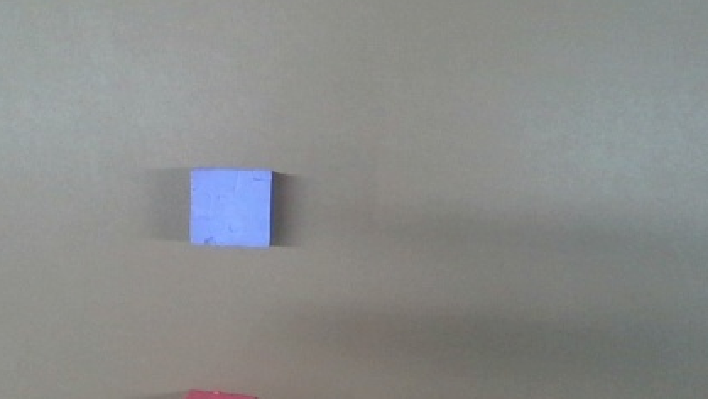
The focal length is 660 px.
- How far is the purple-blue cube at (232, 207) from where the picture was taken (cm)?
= 50.3
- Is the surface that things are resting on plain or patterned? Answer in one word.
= Plain
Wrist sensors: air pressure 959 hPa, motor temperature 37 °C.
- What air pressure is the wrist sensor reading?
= The air pressure reading is 959 hPa.
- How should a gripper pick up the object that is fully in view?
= Grip two opposite sides gently.
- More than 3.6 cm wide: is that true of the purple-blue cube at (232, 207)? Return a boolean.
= True
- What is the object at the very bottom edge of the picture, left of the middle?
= It is a pinkish-red object, mostly cut off by the edge of the picture.
